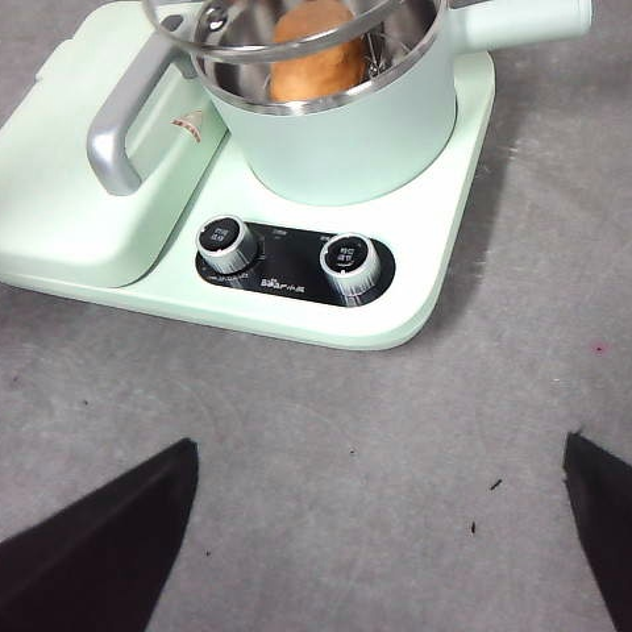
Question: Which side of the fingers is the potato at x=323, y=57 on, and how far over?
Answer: 3.3cm left.

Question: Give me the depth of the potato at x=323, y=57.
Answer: 34.1cm.

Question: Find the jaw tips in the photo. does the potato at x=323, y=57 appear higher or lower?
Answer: Higher.

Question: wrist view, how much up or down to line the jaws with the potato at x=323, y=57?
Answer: 8.6cm up.

